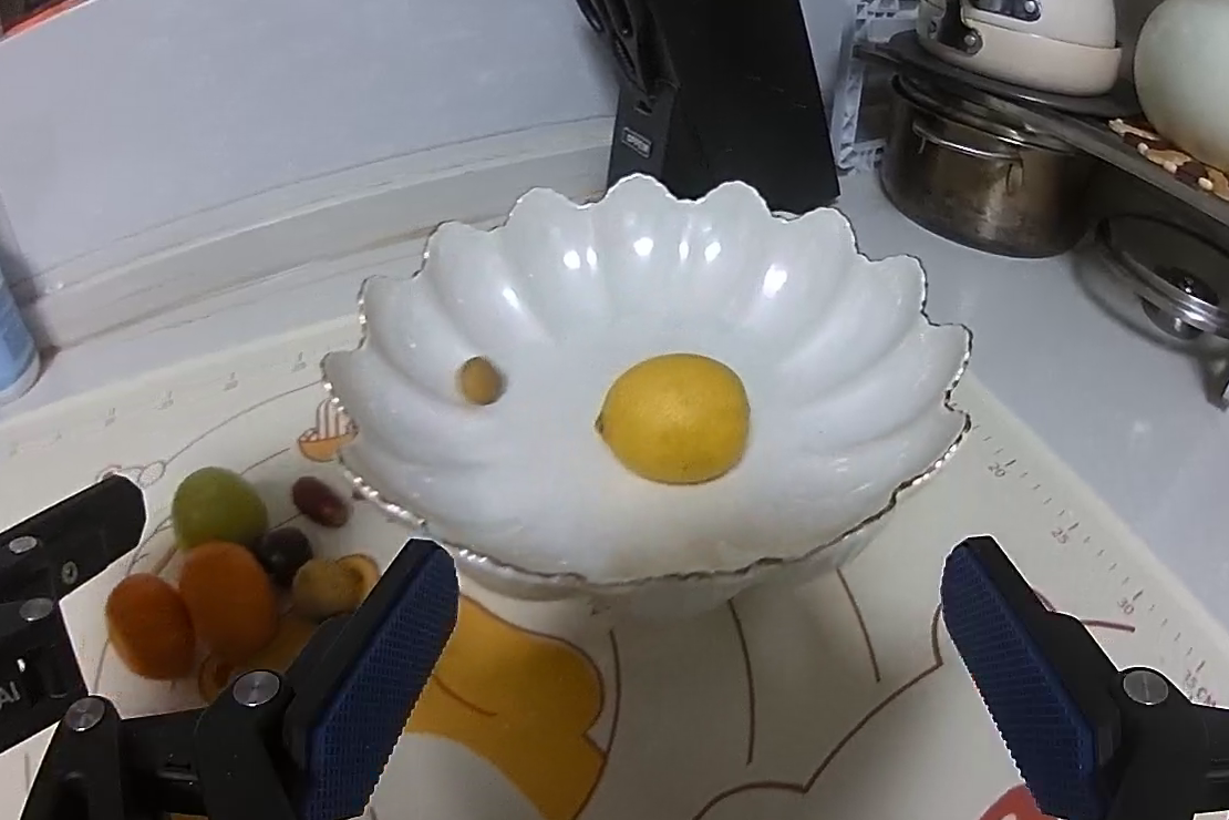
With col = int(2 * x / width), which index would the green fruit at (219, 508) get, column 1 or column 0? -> Column 0
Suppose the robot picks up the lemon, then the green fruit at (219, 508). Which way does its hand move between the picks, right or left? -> Left
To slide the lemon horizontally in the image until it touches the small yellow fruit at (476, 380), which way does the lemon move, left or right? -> Left
